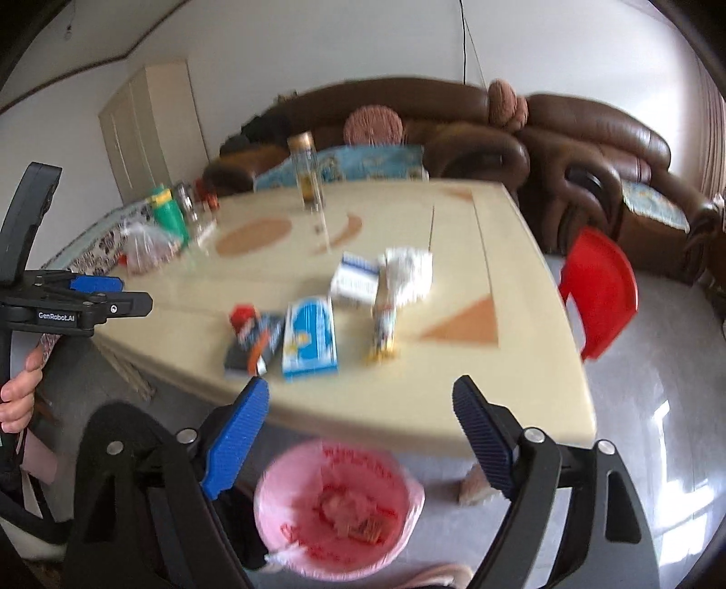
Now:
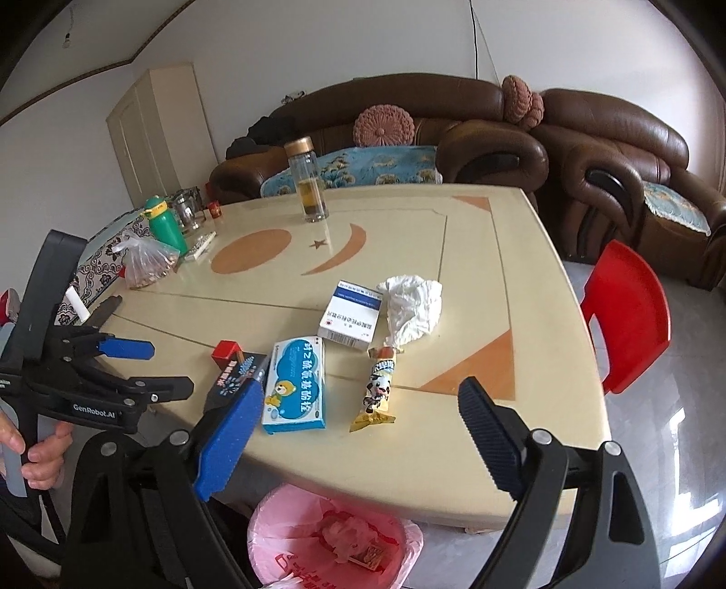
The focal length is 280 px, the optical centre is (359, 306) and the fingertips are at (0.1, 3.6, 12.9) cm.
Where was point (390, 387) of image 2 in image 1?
[393, 334]
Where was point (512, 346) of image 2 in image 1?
[494, 308]
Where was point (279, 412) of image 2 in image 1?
[297, 360]
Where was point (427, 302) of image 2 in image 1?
[420, 270]
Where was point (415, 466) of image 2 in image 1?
[418, 398]
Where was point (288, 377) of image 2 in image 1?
[303, 331]
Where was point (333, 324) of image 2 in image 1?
[341, 289]
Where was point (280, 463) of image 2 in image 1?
[298, 405]
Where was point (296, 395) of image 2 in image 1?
[312, 345]
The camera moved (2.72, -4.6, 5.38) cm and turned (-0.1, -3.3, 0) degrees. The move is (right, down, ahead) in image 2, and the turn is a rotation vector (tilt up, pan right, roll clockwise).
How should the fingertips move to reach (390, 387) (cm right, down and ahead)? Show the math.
Match in image 1: (393, 334)
Lens distortion: small
With the camera's turn undone = (393, 334) rotated by (0.1, 3.3, 0) degrees = (409, 334)
Parallax in y = 334 - 387 = -53 px
Pixels from centre = 334 - 306 = 28 px
Depth = (focal length * move down - pixels from centre * move ahead) / parallax = (280 * (-4.6) - 28 * 5.38) / (-53) = (-1288 - 150.64) / (-53) = -1438.64 / (-53) = 27.1 cm
Right of the camera ≈ 3.1 cm
Down from the camera ≈ 8.2 cm
Offset = (right, down, depth) - fingertips = (3.1, 8.2, 27.1) - (0.1, 3.6, 12.9) = (3.0, 4.6, 14.2) cm
Between the fingers? no
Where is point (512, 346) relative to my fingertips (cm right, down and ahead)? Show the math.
Match in image 1: (494, 308)
Lens distortion: too large to triangulate
Depth by eye ≈ 28.6 cm
Right of the camera ≈ 17.6 cm
Down from the camera ≈ 4.7 cm
Offset = (right, down, depth) - fingertips = (17.6, 4.7, 28.6) - (0.1, 3.6, 12.9) = (17.5, 1.1, 15.7) cm
Between the fingers? no
